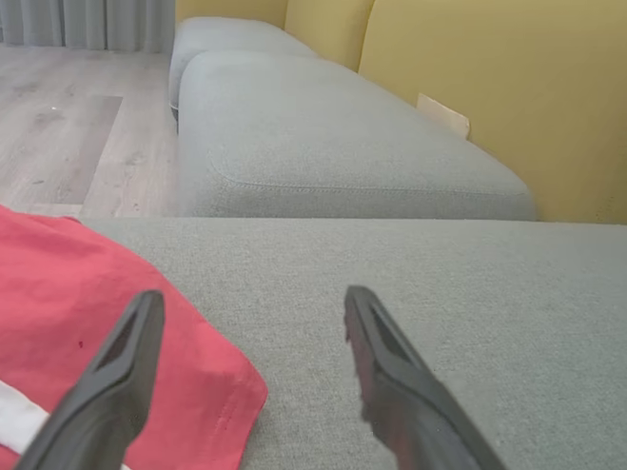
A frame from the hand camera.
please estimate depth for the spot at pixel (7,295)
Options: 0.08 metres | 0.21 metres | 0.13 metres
0.21 metres
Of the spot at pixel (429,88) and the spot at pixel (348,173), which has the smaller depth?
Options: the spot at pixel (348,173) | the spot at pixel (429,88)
the spot at pixel (348,173)
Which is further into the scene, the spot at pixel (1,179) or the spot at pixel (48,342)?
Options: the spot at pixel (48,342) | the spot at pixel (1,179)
the spot at pixel (1,179)
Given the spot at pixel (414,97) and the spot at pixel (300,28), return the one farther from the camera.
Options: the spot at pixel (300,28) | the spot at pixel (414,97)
the spot at pixel (300,28)
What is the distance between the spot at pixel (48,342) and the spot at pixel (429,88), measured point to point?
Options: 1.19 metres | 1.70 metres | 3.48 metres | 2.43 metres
1.19 metres
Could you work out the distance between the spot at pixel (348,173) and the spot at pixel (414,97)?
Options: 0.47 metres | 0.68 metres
0.68 metres
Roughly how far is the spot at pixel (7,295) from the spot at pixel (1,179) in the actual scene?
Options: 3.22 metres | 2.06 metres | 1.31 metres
1.31 metres
